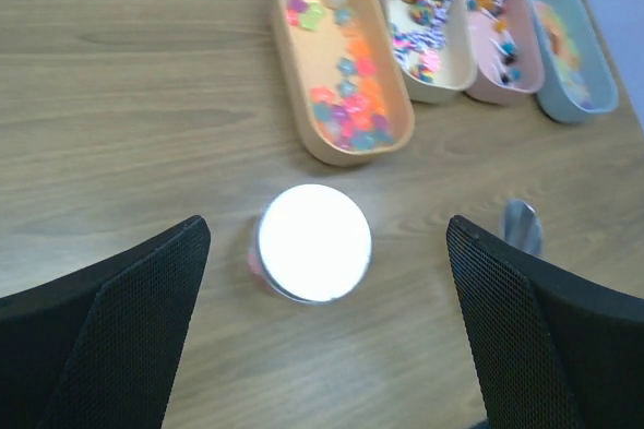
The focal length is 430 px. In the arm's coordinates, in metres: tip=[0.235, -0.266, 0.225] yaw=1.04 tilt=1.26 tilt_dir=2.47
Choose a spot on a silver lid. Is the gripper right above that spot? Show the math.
Silver lid: at (314, 238)
Where the gripper would land: (224, 284)
Offset right in the picture ≈ 0.049 m
Offset up in the picture ≈ 0.027 m
Picture right, in the arm's axes = (cos(yaw), sin(yaw)) = (cos(1.04), sin(1.04)) = (0.506, 0.862)
Picture up, in the arm's axes = (-sin(yaw), cos(yaw)) = (-0.862, 0.506)
Move = offset right · picture right + offset up · picture up = 0.049 · (0.506, 0.862) + 0.027 · (-0.862, 0.506) = (0.002, 0.056) m
Target = tip + move = (0.235, -0.266) + (0.002, 0.056) = (0.237, -0.210) m
Length of the move = √(0.002² + 0.056²) = 0.056 m
Lined up (within 0.02 m)? 0.056 ≥ 0.02, so no
